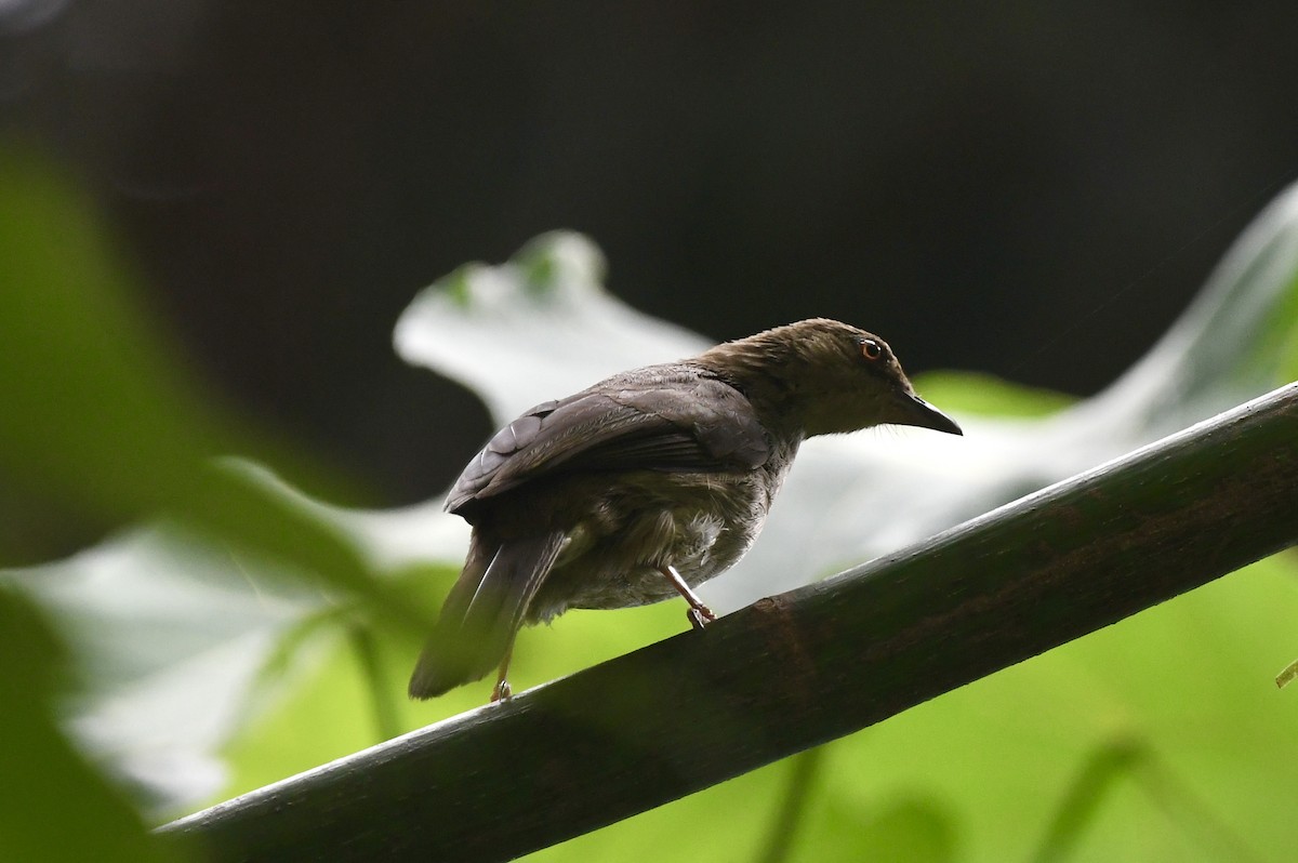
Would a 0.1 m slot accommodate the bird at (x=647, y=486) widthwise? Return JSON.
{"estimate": true}
